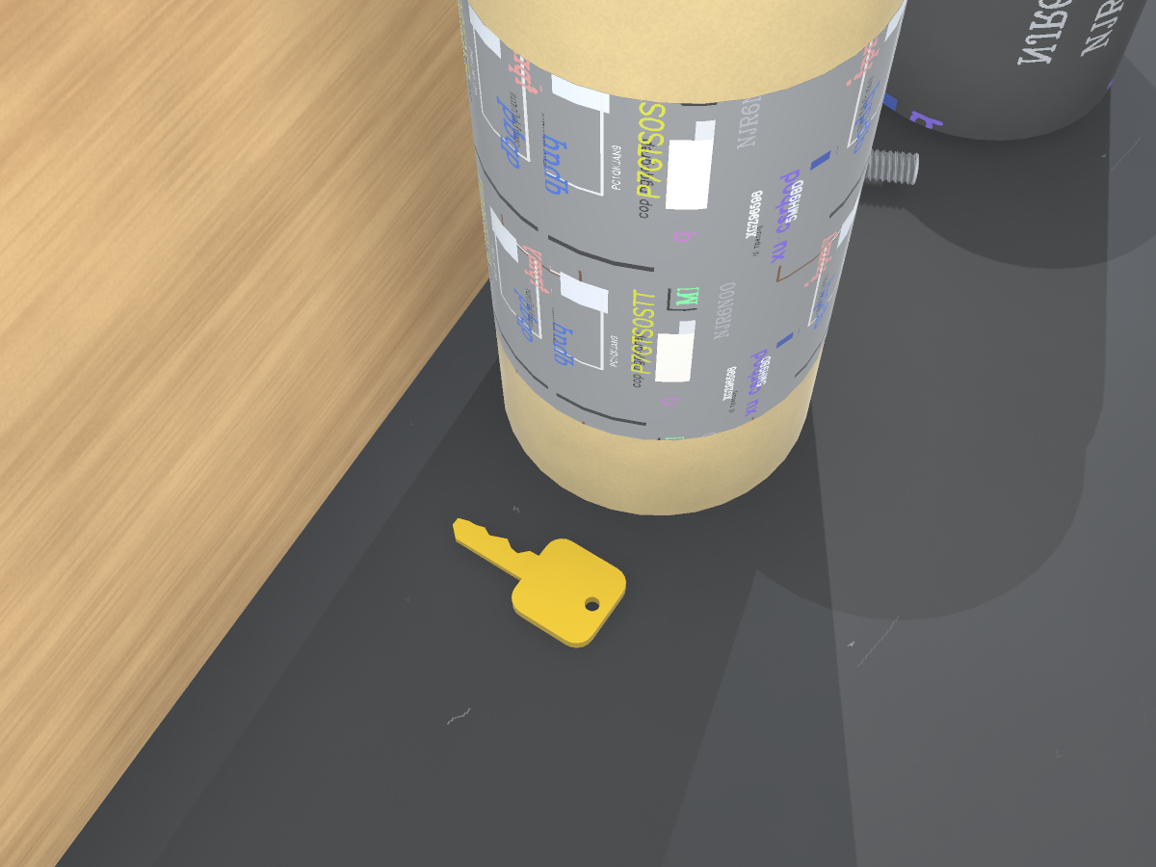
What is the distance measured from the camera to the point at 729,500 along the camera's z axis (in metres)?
0.38

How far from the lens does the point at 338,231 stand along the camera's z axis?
0.32 m

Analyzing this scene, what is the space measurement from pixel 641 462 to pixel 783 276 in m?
0.07

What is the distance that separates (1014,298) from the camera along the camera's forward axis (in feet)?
1.34

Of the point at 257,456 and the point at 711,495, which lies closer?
the point at 257,456

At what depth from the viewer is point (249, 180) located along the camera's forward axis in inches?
10.96

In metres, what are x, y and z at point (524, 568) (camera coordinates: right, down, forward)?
(-0.014, 0.036, 0.363)

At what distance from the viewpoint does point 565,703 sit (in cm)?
34.6

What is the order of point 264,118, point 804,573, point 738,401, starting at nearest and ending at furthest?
point 264,118, point 738,401, point 804,573

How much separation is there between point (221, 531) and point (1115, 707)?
0.22 m

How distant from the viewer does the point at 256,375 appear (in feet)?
1.03

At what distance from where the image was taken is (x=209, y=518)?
0.32m

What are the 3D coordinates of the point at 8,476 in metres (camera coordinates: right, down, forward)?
(-0.103, 0.008, 0.249)

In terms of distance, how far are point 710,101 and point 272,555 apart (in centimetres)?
18.3

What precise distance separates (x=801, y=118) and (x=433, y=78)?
113mm

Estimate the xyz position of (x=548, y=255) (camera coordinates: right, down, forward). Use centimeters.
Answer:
(-0.6, -3.8, 29.1)

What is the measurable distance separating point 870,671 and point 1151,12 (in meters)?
0.27

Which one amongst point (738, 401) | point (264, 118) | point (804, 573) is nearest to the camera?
point (264, 118)

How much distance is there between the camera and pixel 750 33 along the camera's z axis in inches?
8.97

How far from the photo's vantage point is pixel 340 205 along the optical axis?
31.6cm

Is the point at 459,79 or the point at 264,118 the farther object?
the point at 459,79

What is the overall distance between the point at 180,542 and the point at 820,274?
6.18 inches
